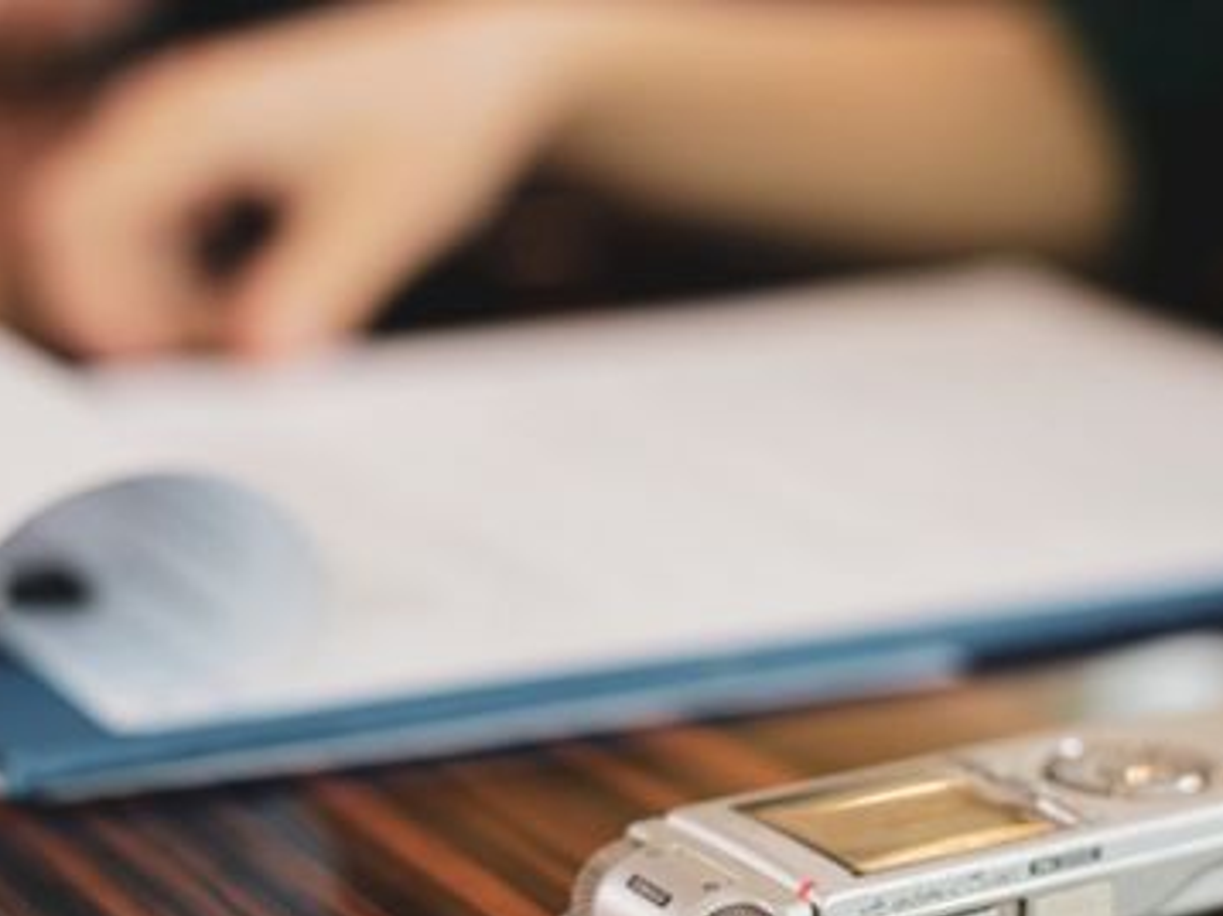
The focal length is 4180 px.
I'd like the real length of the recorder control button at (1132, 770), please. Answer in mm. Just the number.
21

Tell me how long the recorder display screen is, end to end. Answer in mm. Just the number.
38

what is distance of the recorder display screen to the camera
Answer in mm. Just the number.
538

